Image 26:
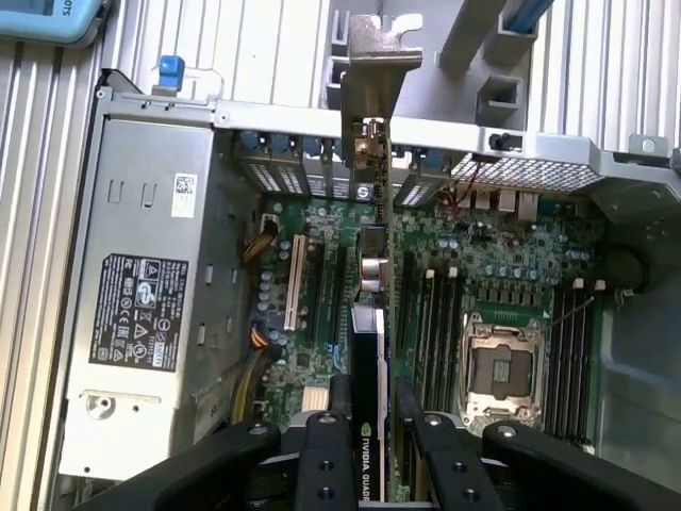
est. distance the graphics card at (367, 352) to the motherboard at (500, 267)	11.1 inches.
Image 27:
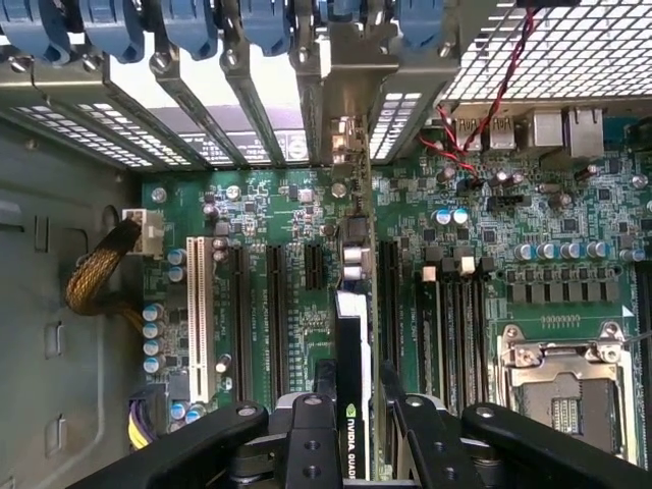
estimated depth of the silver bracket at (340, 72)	4.6 inches.
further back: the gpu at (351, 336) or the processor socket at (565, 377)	The processor socket.
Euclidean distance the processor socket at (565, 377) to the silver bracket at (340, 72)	7.9 inches.
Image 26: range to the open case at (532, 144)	9.7 inches.
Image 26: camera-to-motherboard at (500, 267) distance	15.0 inches.
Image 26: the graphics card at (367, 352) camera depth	5.4 inches.
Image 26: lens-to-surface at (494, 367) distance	15.0 inches.
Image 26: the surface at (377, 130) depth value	6.5 inches.
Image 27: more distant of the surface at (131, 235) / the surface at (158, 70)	The surface at (131, 235).
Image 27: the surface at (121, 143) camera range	6.7 inches.
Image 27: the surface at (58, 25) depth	4.1 inches.
